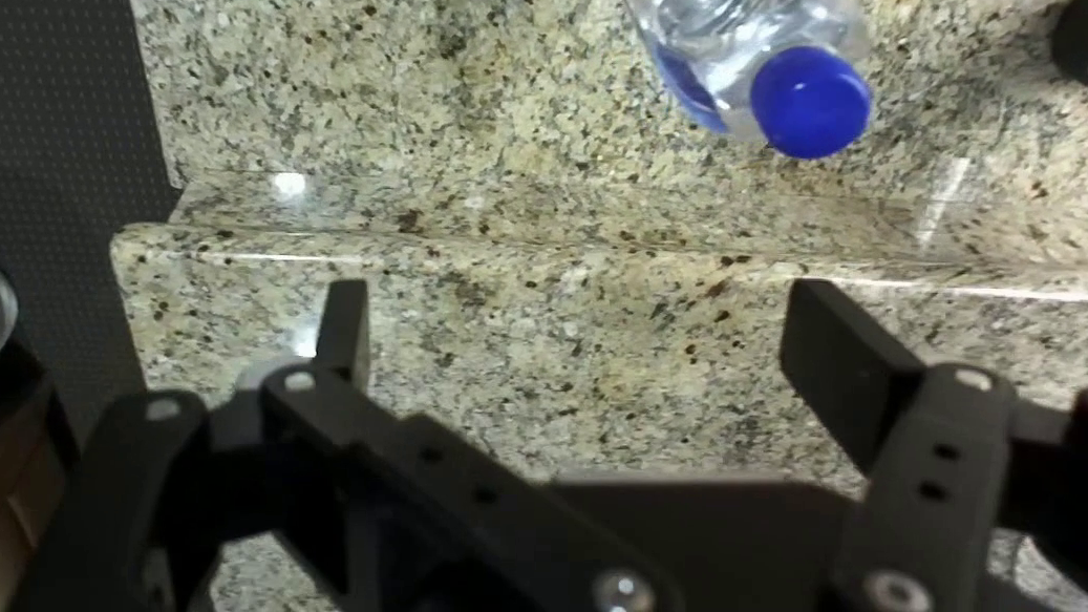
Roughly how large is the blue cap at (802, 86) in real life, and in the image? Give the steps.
Physical span: about 3.3 cm
Edge pixels: (782, 51), (838, 149)
Apparent span = sqrt((838 - 782)^2 + (149 - 51)^2) = 113 px
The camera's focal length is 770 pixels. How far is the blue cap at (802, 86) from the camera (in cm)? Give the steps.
Depth = focal length * physical span / apparent span = 770 * 3.3 / 113 = 22.5 cm
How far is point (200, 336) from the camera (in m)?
0.547
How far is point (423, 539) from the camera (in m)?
0.086
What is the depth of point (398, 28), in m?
0.529
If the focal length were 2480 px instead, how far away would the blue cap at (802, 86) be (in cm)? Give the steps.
Depth = focal length * physical span / apparent span = 2480 * 3.3 / 113 = 72.4 cm
